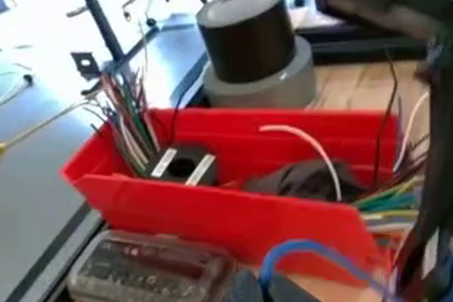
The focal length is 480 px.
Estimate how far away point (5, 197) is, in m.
2.256
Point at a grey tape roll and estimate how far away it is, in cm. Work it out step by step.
Pixel: (285, 90)
Edge pixels: (209, 100), (313, 68)
Size in the image = √((313 − 209)² + (100 − 68)²) = 109 px
True size ≈ 12.8 cm
Distance = focal length × true size / size in the image = 480 × 12.8 / 109 = 56.4 cm
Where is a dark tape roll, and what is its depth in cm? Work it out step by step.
Pixel: (245, 27)
Edge pixels: (207, 48), (289, 20)
Size in the image = √((289 − 207)² + (48 − 20)²) = 87 px
True size ≈ 9.6 cm
Distance = focal length × true size / size in the image = 480 × 9.6 / 87 = 53.0 cm
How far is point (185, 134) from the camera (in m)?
0.463
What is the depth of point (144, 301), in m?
0.402
